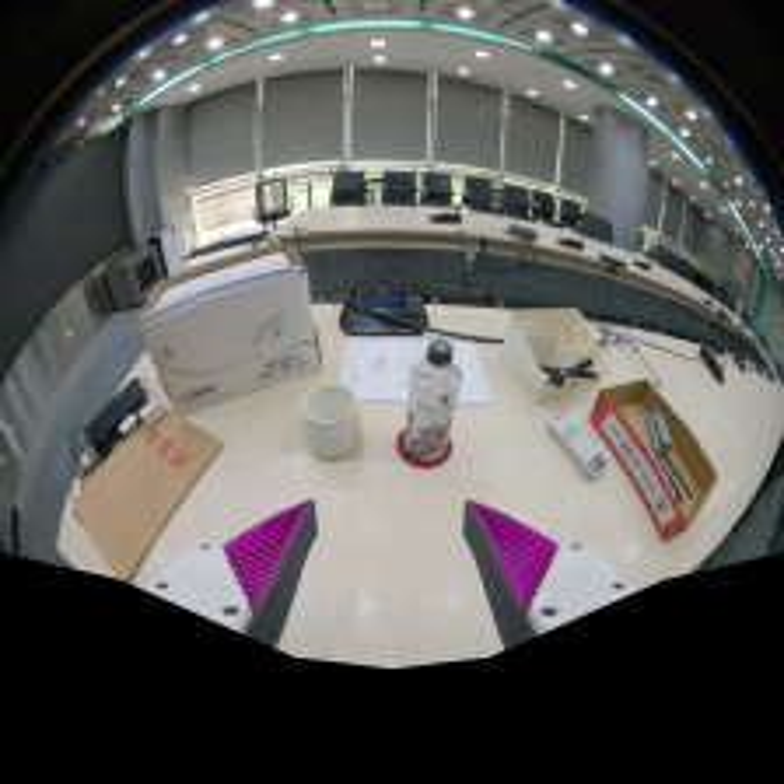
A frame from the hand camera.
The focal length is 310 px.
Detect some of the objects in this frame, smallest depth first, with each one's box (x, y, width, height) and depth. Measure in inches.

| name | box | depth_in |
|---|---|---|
| clear glass bottle | [406, 340, 56, 122] | 14.4 |
| white paper sheet | [144, 252, 146, 70] | 16.9 |
| white remote control | [550, 413, 56, 67] | 17.3 |
| white cardboard box | [140, 245, 182, 168] | 17.9 |
| white mug | [301, 385, 59, 73] | 19.5 |
| white open box | [500, 308, 106, 94] | 23.3 |
| white paper sheet | [340, 336, 150, 70] | 24.8 |
| black desk phone | [340, 290, 87, 46] | 28.6 |
| black office chair | [578, 214, 34, 31] | 102.2 |
| black office chair | [256, 178, 34, 56] | 145.1 |
| black office chair | [382, 172, 34, 34] | 146.9 |
| black office chair | [329, 172, 42, 34] | 147.9 |
| black office chair | [420, 172, 32, 34] | 158.3 |
| black office chair | [462, 175, 38, 39] | 160.5 |
| black office chair | [504, 186, 28, 34] | 164.8 |
| black office chair | [532, 192, 24, 32] | 170.6 |
| black office chair | [560, 200, 21, 31] | 175.0 |

